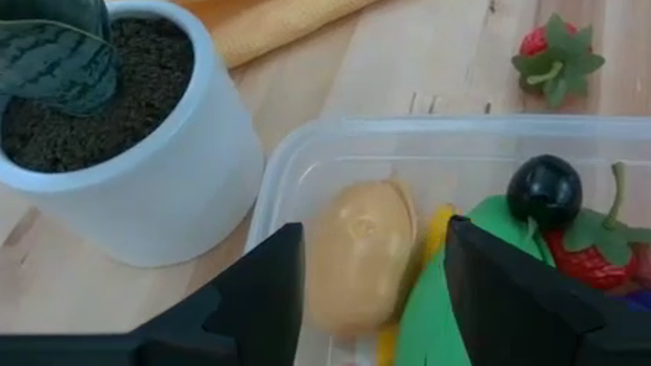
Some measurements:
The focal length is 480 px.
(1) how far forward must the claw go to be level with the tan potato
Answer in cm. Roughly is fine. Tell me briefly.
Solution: 5cm from the fingertips.
